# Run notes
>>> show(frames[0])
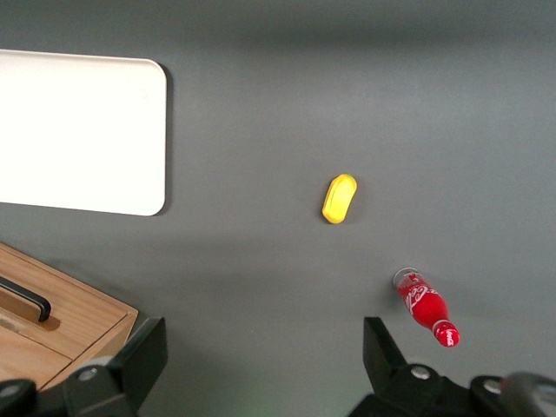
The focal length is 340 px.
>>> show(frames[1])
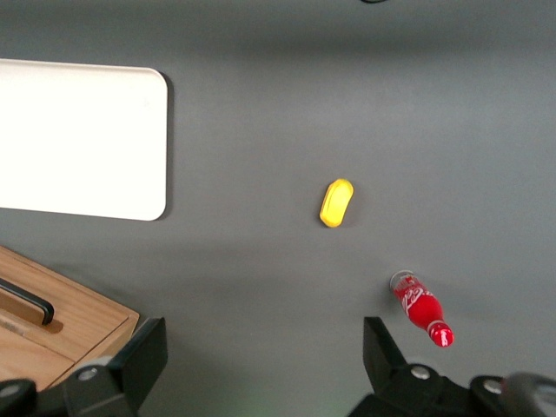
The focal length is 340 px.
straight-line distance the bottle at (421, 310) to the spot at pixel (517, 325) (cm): 28
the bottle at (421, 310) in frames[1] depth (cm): 48
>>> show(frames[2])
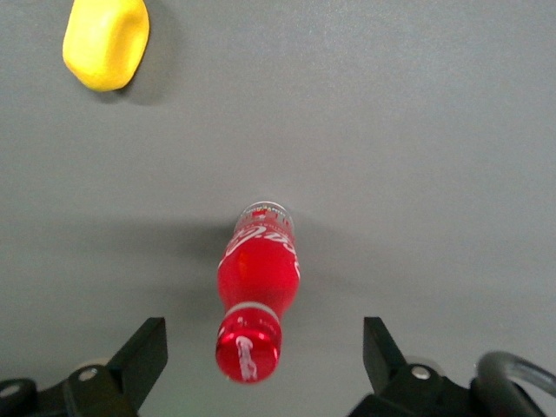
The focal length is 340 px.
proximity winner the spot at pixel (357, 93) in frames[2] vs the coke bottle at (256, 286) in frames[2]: coke bottle at (256, 286) in frames[2]
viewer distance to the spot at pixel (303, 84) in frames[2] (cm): 28
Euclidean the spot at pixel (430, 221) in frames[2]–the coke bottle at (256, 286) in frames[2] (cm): 21
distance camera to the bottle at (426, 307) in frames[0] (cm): 47
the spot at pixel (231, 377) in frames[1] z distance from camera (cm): 66
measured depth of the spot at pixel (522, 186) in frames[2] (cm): 31
